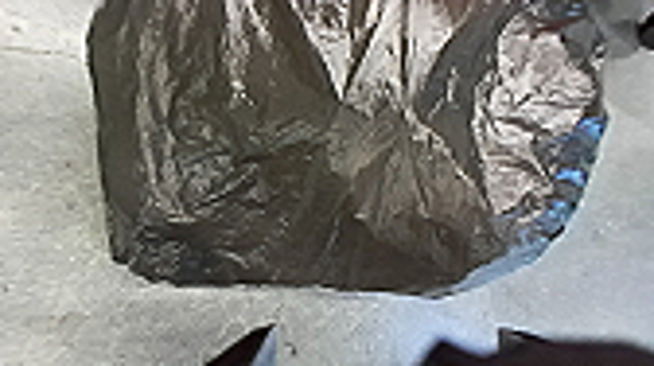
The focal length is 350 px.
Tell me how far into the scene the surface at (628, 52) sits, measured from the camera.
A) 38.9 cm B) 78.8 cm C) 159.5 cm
B
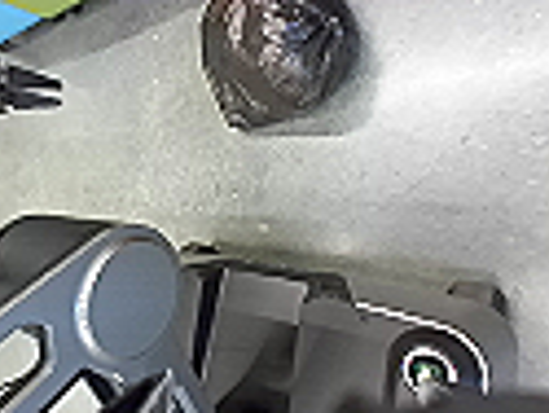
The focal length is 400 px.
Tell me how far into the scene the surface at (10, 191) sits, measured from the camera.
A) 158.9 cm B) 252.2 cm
A
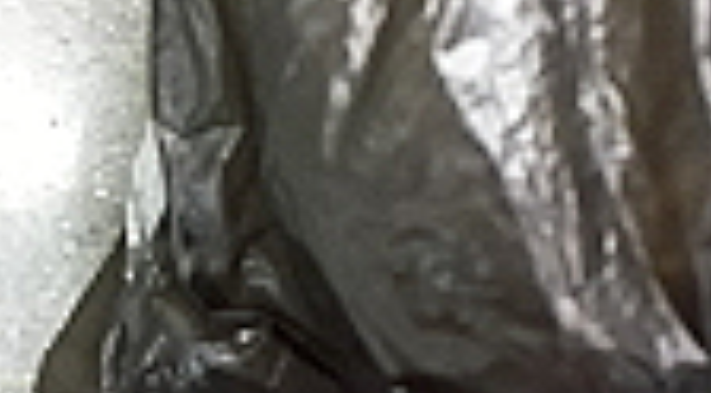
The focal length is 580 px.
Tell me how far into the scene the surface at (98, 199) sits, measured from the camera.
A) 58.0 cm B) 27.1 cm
B
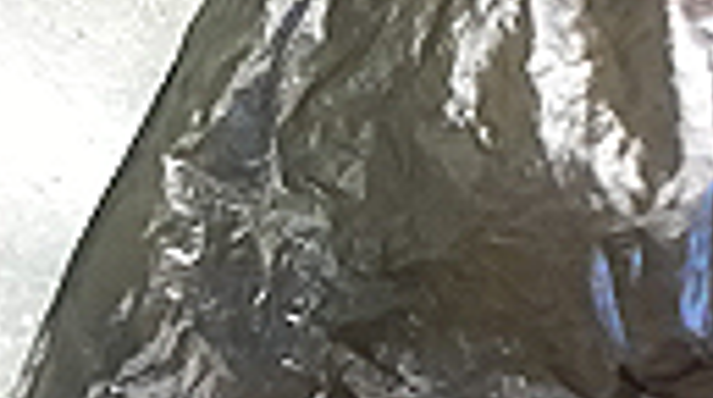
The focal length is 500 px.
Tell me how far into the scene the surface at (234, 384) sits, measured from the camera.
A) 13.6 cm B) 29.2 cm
A
